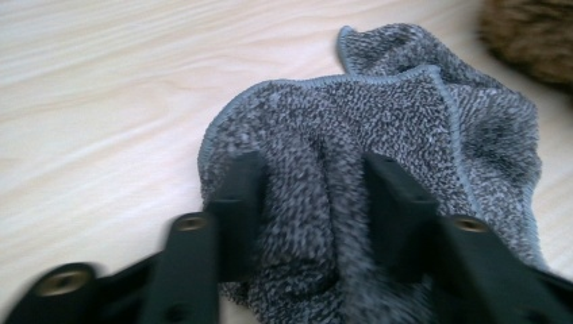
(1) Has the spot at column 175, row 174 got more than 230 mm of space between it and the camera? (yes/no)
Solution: no
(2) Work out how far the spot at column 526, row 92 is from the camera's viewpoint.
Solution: 16.7 cm
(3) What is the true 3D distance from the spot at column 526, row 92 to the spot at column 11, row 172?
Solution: 27.6 cm
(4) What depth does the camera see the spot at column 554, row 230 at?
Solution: 13.2 cm
